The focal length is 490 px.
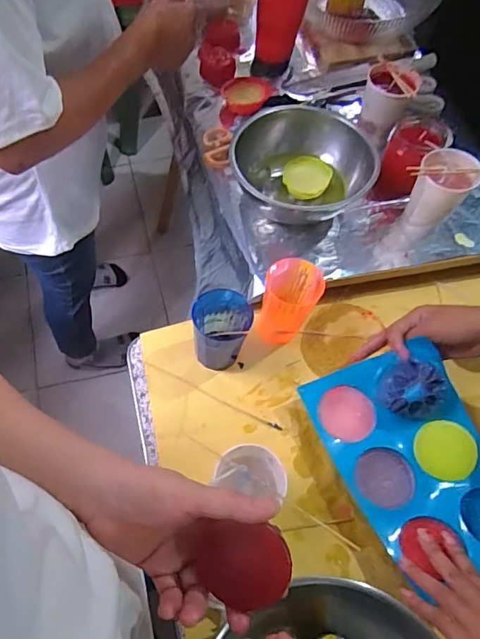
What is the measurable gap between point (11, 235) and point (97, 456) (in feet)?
1.999

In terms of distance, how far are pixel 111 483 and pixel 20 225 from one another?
602mm

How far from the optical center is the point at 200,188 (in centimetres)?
84.1

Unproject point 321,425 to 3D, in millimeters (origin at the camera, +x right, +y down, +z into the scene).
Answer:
(88, 127, 574)

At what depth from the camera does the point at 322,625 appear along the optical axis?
45.6 cm

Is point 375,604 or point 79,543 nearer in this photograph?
point 79,543

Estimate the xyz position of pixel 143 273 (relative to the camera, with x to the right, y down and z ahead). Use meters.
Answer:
(-0.315, -0.135, 1.518)

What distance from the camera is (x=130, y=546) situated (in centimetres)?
33.5

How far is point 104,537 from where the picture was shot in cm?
32.5

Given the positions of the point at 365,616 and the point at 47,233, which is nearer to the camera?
the point at 365,616

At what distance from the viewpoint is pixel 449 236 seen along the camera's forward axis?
0.718m

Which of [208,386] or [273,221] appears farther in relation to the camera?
[273,221]

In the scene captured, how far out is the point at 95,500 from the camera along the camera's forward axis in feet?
1.046

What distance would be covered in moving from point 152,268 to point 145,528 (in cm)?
127.1

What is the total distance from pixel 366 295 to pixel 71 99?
0.453 meters

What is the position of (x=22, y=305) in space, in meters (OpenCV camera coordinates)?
(-0.661, -0.037, 1.392)

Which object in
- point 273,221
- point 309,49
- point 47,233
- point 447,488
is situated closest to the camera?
point 447,488

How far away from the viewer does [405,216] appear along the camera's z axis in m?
0.717

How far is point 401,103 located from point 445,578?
65.0cm

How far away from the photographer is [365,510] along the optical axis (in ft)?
1.740

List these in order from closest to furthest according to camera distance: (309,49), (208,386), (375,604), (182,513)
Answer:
(182,513), (375,604), (208,386), (309,49)

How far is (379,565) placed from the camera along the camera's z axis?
1.717ft

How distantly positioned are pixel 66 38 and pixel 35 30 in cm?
7.1
